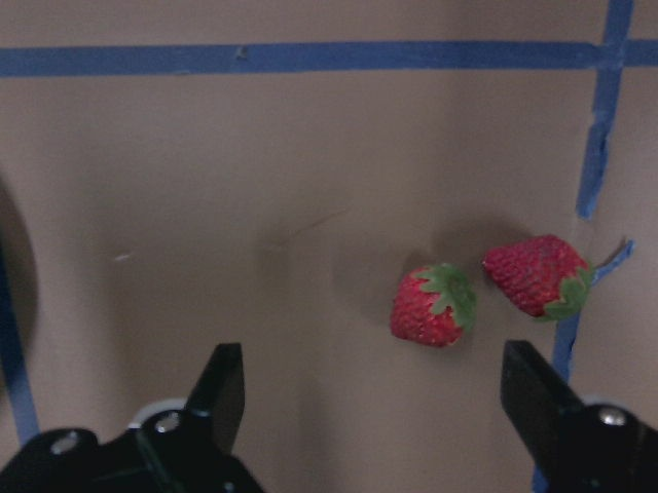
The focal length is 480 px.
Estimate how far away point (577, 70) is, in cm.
18.1
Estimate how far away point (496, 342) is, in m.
0.21
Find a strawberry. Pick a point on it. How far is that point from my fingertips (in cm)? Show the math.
Where the fingertips would meet: at (371, 361), depth ~ 15.9 cm
Strawberry: at (433, 313), depth ~ 17.4 cm
Forward = object depth - fingertip depth = 17.4 - 15.9 = 1.5 cm
Right of the fingertips ~ 2.3 cm
Down from the fingertips ~ -1.4 cm
Distance = sqrt(forward**2 + right**2 + down**2) = sqrt(1.5**2 + 2.3**2 + (-1.4)**2) = 3.1 cm
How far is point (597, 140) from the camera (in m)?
0.19
